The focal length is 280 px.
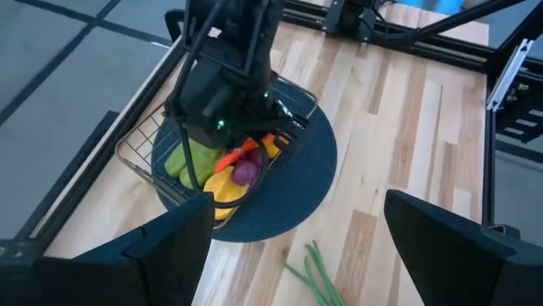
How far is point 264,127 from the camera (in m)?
0.372

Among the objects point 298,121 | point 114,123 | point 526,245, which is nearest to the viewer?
point 526,245

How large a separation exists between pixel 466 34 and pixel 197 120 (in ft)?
2.617

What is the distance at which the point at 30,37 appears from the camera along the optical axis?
74.35 inches

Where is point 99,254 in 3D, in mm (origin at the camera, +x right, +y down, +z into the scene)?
(-39, 22, 60)

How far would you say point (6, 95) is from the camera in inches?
65.67

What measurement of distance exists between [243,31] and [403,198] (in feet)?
0.684

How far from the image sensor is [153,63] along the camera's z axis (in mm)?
1798

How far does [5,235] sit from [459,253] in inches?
73.08

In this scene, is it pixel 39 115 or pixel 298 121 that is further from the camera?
pixel 39 115

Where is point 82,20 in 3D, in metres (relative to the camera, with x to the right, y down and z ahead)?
(-1.395, -0.984, 1.979)

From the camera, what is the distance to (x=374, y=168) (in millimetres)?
557

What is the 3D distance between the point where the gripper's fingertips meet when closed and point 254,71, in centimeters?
19.5

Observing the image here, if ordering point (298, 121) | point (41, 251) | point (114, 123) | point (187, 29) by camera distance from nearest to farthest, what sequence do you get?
point (187, 29)
point (298, 121)
point (41, 251)
point (114, 123)

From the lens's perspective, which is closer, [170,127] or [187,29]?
[187,29]

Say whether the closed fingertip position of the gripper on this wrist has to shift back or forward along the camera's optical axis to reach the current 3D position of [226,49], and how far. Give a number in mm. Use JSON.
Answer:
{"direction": "forward", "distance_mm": 153}

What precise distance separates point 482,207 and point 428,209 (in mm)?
564

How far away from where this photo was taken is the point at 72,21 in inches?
77.67

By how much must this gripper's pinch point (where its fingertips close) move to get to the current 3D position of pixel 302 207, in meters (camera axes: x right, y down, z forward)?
(0.043, 0.078, 0.408)

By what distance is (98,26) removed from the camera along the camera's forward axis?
1.954 meters

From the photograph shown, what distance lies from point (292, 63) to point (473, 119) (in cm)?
43.6

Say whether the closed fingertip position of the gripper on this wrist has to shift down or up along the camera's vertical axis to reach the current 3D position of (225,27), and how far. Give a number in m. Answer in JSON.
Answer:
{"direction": "up", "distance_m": 0.134}

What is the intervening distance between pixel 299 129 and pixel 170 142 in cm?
32.5

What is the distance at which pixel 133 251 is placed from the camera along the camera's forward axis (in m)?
0.062

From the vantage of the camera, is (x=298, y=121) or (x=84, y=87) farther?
(x=84, y=87)

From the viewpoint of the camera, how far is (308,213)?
0.513m

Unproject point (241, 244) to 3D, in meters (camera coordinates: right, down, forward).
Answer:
(-0.058, 0.157, 0.489)
